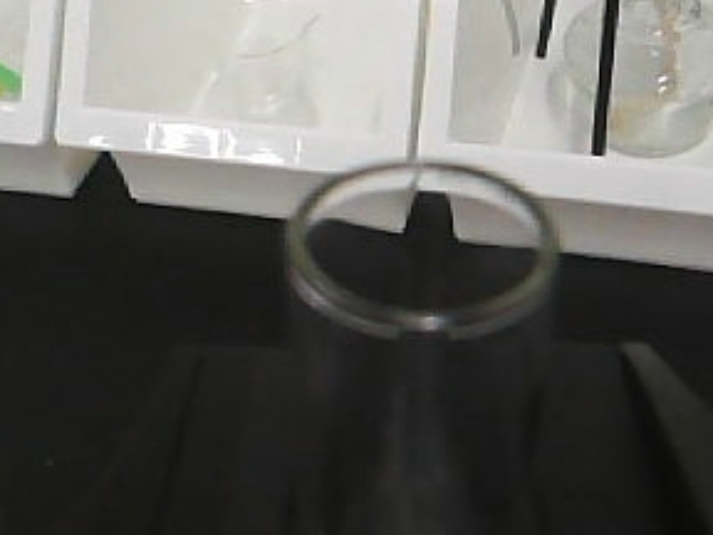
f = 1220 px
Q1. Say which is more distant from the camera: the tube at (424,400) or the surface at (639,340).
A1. The surface at (639,340).

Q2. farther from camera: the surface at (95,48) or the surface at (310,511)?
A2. The surface at (95,48).

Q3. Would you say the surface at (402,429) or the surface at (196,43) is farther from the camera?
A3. The surface at (196,43).

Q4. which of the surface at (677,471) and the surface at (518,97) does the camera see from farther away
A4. The surface at (518,97).

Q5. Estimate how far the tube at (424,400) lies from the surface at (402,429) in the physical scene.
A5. 0.3 cm.

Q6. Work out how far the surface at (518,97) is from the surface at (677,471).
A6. 50.8 cm.

